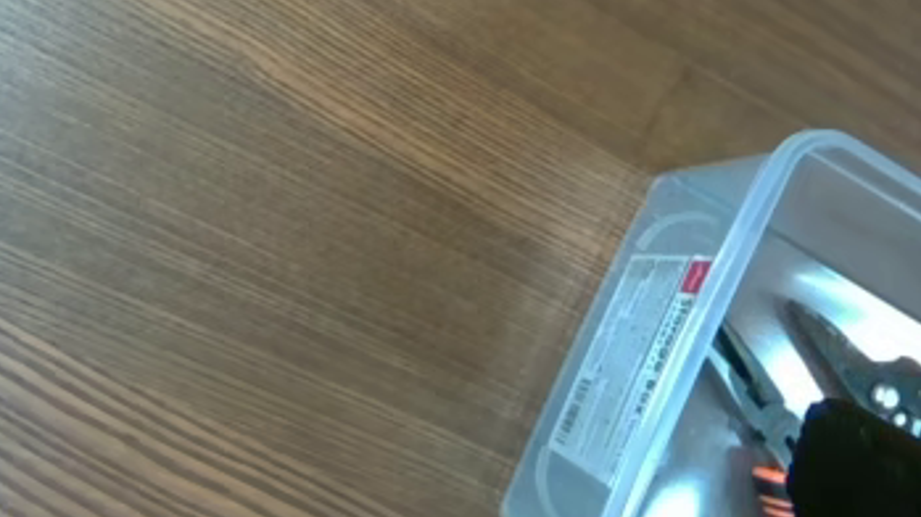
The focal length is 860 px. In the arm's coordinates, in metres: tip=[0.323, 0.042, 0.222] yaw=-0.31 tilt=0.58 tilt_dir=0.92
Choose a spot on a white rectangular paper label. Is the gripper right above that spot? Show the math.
White rectangular paper label: pixel (624, 362)
Spot straight below the gripper: (256, 278)
Offset right in the image ≈ 0.121 m
Offset up in the image ≈ -0.024 m
Image right, in the arm's axes = (cos(yaw), sin(yaw)) = (cos(-0.31), sin(-0.31)) = (0.952, -0.305)
Image up, in the arm's axes = (-sin(yaw), cos(yaw)) = (0.305, 0.952)
Move = offset right × image right + offset up × image up = 0.121 × (0.952, -0.305) + (-0.024) × (0.305, 0.952) = (0.108, -0.060) m
Goal = tip + move = (0.323, 0.042) + (0.108, -0.060) = (0.431, -0.018) m
Length of the move = √(0.108² + (-0.060)²) = 0.124 m
Lined up (within 0.02 m)? 0.124 ≥ 0.02, so no
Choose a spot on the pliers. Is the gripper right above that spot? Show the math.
Pliers: pixel (911, 394)
Spot straight below the gripper: (256, 278)
Offset right in the image ≈ 0.281 m
Offset up in the image ≈ -0.050 m
Image right, in the arm's axes = (cos(yaw), sin(yaw)) = (cos(-0.31), sin(-0.31)) = (0.952, -0.305)
Image up, in the arm's axes = (-sin(yaw), cos(yaw)) = (0.305, 0.952)
Move = offset right × image right + offset up × image up = 0.281 × (0.952, -0.305) + (-0.050) × (0.305, 0.952) = (0.252, -0.133) m
Goal = tip + move = (0.323, 0.042) + (0.252, -0.133) = (0.575, -0.091) m
Length of the move = √(0.252² + (-0.133)²) = 0.285 m
Lined up (within 0.02 m)? 0.285 ≥ 0.02, so no
